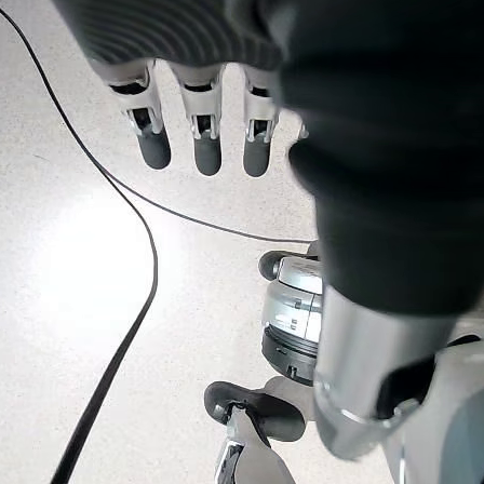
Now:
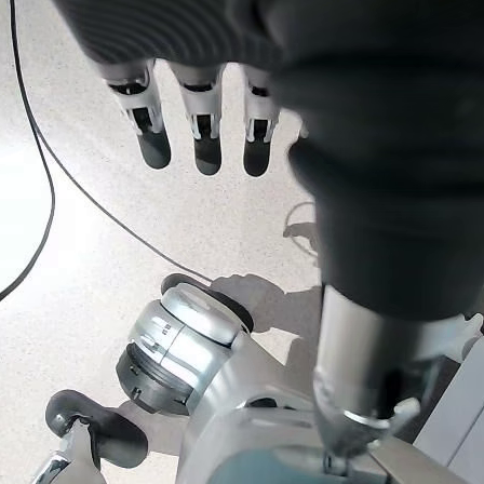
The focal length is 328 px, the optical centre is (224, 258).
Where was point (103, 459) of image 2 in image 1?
[269, 437]
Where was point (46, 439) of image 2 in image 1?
[212, 431]
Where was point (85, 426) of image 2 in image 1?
[243, 410]
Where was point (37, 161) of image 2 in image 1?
[115, 196]
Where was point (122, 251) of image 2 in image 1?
[212, 248]
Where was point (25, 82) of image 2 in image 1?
[78, 133]
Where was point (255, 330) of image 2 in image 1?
hidden
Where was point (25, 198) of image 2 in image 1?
[117, 233]
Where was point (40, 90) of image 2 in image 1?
[92, 134]
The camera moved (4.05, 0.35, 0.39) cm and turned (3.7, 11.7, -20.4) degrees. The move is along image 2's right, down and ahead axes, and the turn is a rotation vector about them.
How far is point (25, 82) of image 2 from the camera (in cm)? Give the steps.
Same point in image 1: (78, 133)
Lens distortion: too large to triangulate
Depth: about 58.1 cm
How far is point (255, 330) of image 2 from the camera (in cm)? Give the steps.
Same point in image 1: hidden, so can't triangulate
Depth: about 64.2 cm
